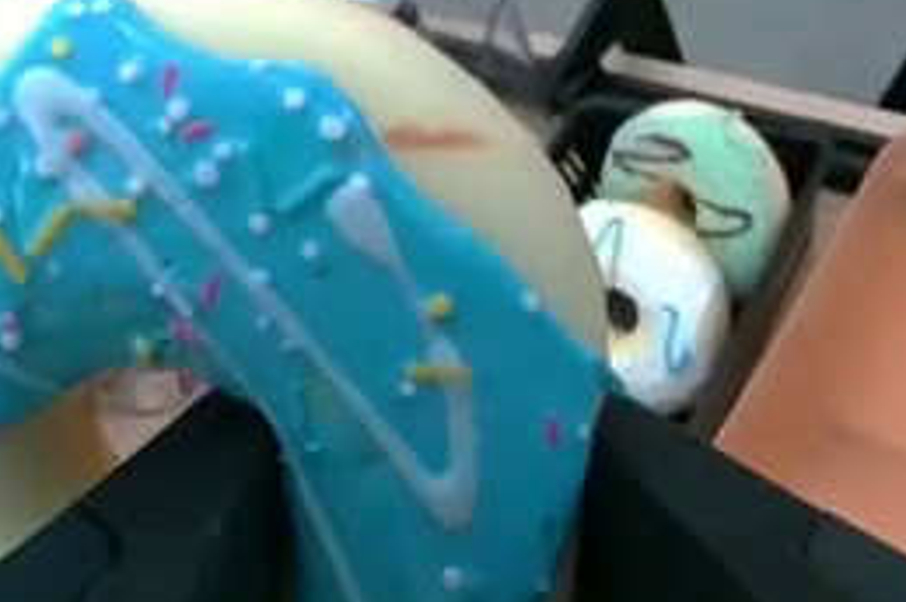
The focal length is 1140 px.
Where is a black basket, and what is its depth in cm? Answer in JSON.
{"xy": [578, 138], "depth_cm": 49.0}
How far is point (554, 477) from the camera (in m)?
0.086
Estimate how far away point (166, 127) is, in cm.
8.3
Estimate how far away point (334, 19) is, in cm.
9.0
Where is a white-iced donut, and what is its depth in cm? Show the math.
Position in the image: (659, 267)
Edges: (644, 209), (685, 404)
Apparent size = √((685 - 644)² + (404 - 209)²) = 199 px
Real size ≈ 7.3 cm
Distance = focal length · real size / apparent size = 1140 · 7.3 / 199 = 41.8 cm
